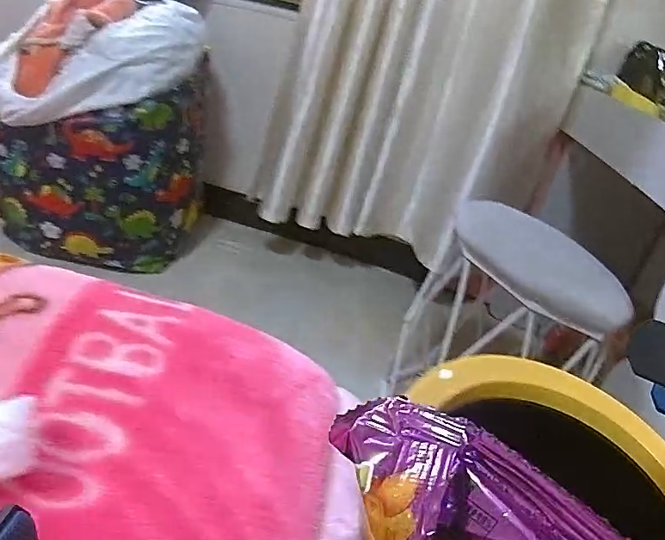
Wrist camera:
Q1. Depth to the spot at pixel (200, 506), please. I need it in centimeters.
A1. 19.9

Q2. i need the depth for the spot at pixel (519, 32)
I need it in centimeters.
A2. 108.7

Q3. Find the distance between the spot at pixel (49, 197) and the camera. I need it in centimeters.
A3. 100.9

Q4. Next: the spot at pixel (384, 463) or the spot at pixel (108, 204), which is closer to the camera?
A4. spot at pixel (384, 463)

Q5. From the camera, how far is the spot at pixel (581, 60)? I need it in centimeters.
A5. 114.4

